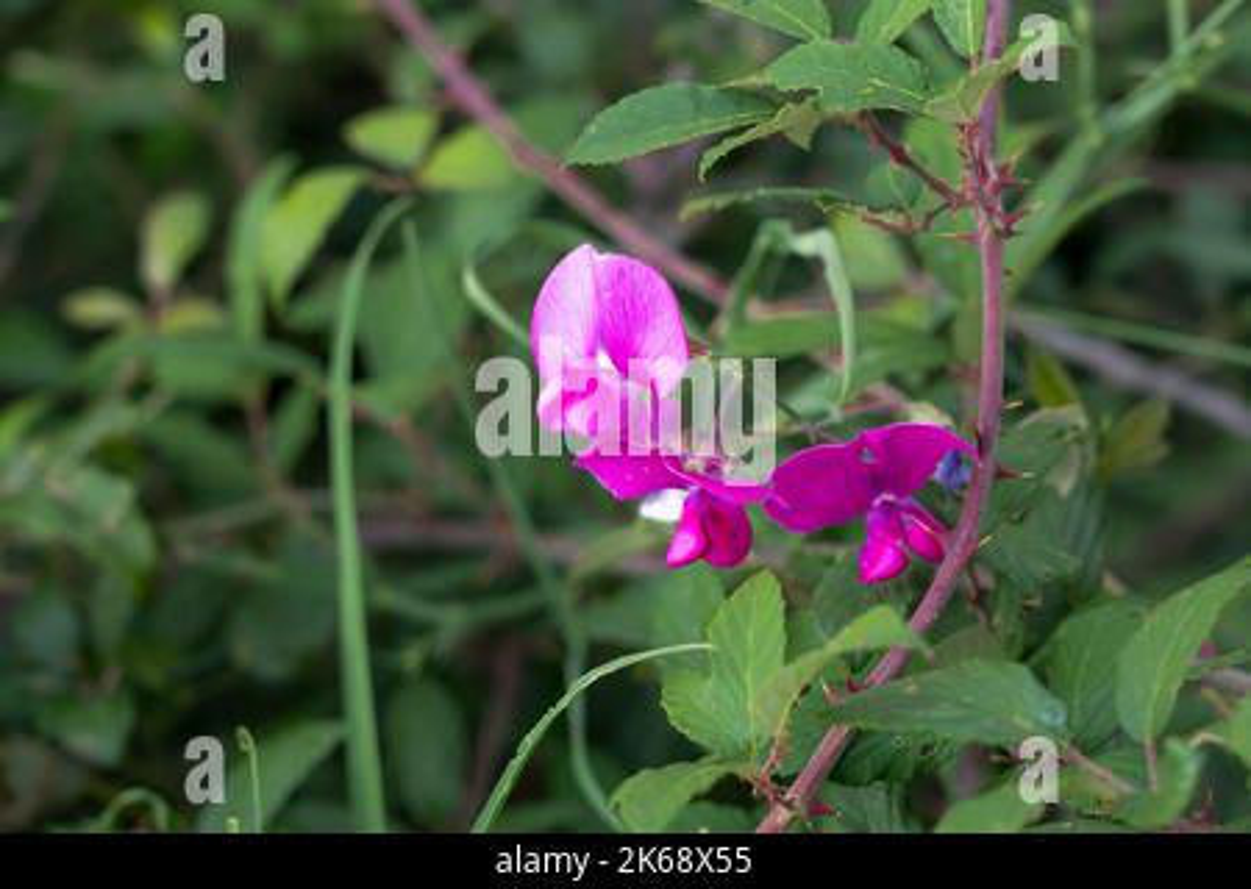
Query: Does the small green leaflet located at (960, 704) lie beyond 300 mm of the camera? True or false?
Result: true
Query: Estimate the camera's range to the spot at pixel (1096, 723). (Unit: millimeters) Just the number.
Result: 480
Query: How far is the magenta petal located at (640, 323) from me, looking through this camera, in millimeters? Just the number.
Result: 471
